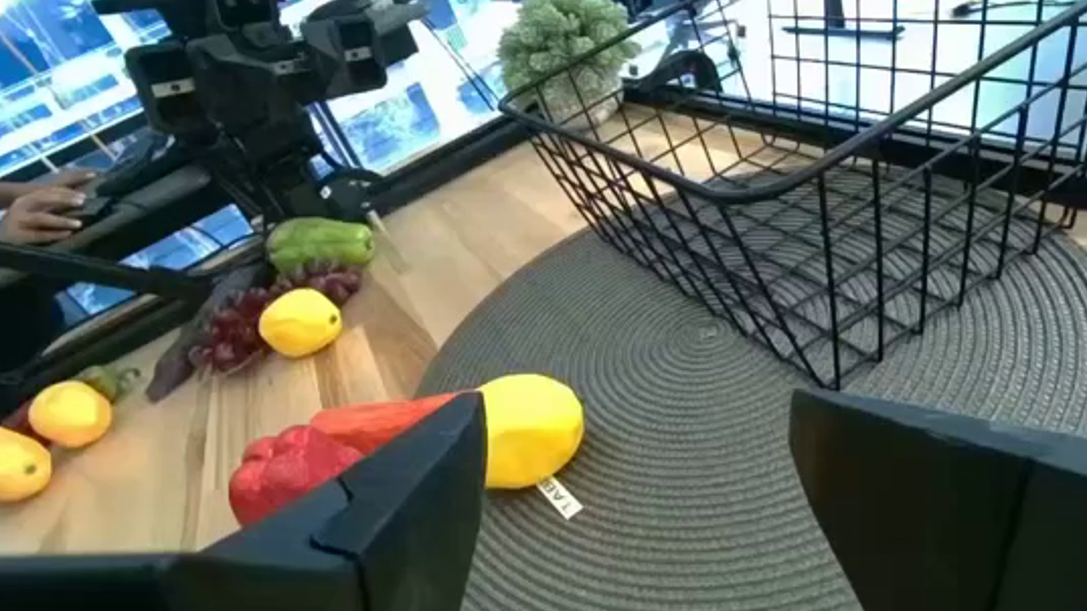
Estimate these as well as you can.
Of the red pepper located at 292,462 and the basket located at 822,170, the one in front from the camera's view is the basket.
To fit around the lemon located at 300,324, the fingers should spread 2.2 inches.
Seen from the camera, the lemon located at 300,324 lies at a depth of 20.0 inches.
